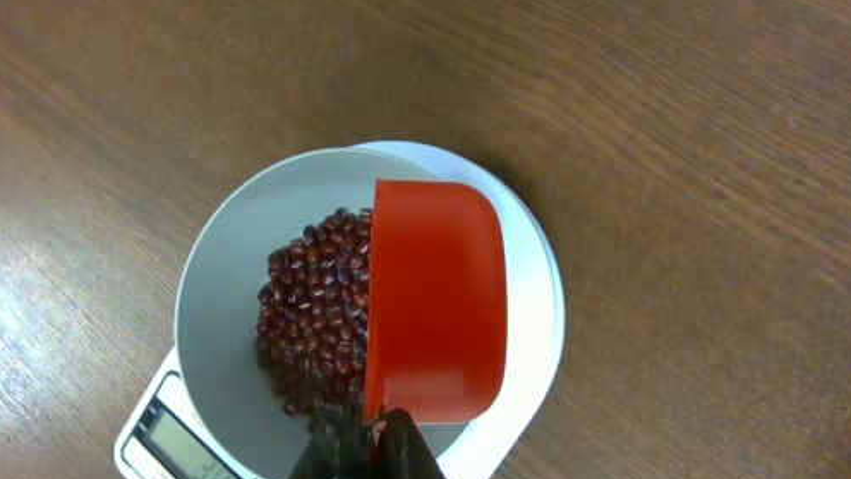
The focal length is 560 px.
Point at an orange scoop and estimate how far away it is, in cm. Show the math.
Position in the image: (436, 356)
Edges: (370, 300), (505, 306)
Span in pixels = √((505 - 370)² + (306 - 300)²) = 135 px
Physical span ≈ 2.9 cm
Depth = focal length × physical span / span in pixels = 560 × 2.9 / 135 = 12.0 cm
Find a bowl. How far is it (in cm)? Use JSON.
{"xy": [321, 181], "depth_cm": 21.8}
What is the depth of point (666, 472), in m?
0.231
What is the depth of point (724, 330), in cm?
23.7
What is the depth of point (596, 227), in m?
0.258
